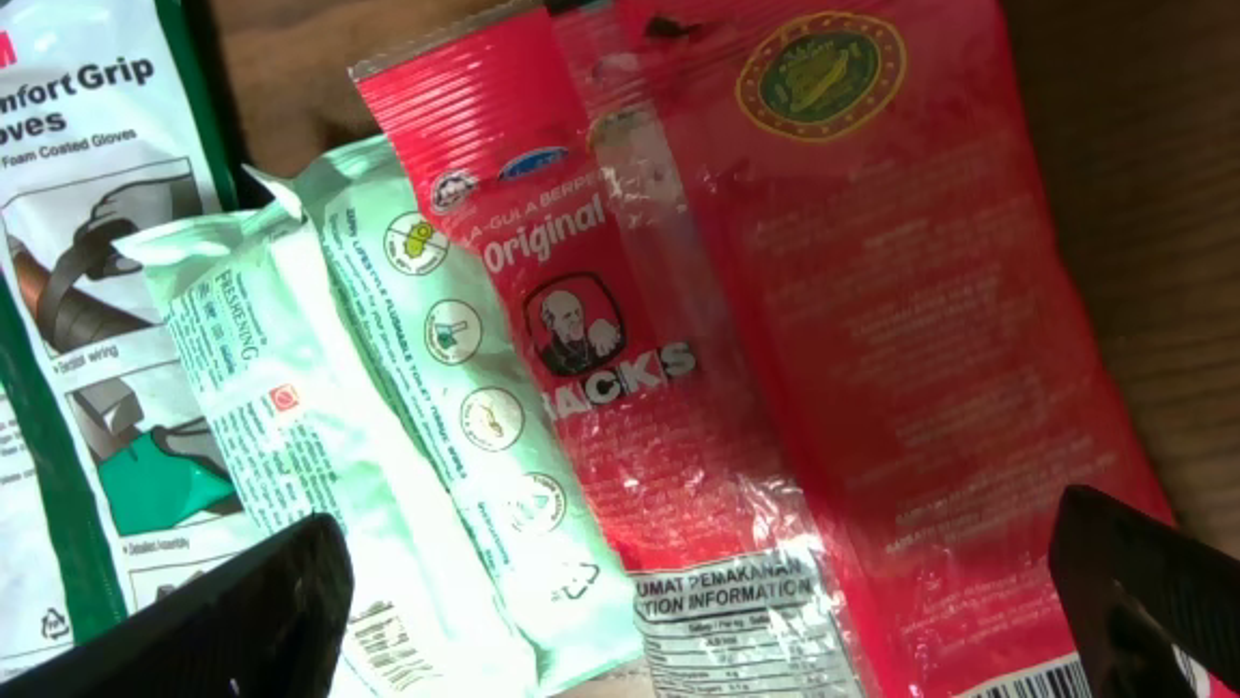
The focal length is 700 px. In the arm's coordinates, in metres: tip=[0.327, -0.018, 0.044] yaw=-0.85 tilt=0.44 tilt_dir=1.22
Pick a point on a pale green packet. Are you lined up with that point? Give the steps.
Pale green packet: at (323, 457)
Going straight down, the gripper lands at: (715, 503)
Error right in the image ≈ -0.084 m
Error up in the image ≈ 0.000 m
Image right, in the arm's axes = (cos(yaw), sin(yaw)) = (cos(-0.85), sin(-0.85)) = (0.660, -0.751)
Image up, in the arm's axes = (-sin(yaw), cos(yaw)) = (0.751, 0.660)
Move = error right × image right + error up × image up = -0.084 × (0.660, -0.751) + 0.000 × (0.751, 0.660) = (-0.055, 0.063) m
Goal = tip + move = (0.327, -0.018) + (-0.055, 0.063) = (0.272, 0.045) m
Distance to move = √((-0.055)² + 0.063²) = 0.084 m
Lined up (within 0.02 m)? 0.084 ≥ 0.02, so no
